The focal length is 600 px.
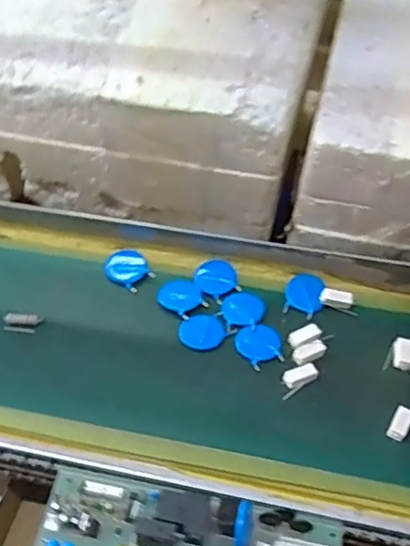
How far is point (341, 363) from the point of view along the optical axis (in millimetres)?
437

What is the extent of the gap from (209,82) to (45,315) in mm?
246

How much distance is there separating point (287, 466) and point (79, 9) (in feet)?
1.565

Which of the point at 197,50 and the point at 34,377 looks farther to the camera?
the point at 197,50

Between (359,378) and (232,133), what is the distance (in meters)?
0.239

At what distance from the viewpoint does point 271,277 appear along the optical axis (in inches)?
19.33

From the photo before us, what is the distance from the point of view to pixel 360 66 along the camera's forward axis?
0.587 meters

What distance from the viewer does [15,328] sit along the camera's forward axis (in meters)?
0.448

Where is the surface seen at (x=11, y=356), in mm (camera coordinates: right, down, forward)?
(-148, 64, 443)

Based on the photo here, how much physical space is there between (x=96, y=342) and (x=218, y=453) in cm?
13.6

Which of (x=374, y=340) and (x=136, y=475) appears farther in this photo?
(x=374, y=340)

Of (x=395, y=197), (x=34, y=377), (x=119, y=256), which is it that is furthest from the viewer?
(x=395, y=197)

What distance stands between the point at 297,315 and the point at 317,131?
0.532 ft

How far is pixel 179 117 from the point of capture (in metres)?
0.552

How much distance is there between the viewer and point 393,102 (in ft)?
1.833

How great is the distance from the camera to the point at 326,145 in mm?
531

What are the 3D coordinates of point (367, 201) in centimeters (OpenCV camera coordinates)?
(13.9, -5.7, 55.7)

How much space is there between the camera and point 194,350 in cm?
44.6

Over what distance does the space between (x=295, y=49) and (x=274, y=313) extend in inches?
10.00

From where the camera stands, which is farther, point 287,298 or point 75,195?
point 75,195

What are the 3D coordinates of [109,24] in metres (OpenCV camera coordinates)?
(-0.091, -0.224, 0.604)

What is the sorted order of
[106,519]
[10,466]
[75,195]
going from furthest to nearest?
1. [75,195]
2. [10,466]
3. [106,519]

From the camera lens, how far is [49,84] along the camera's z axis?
22.01 inches
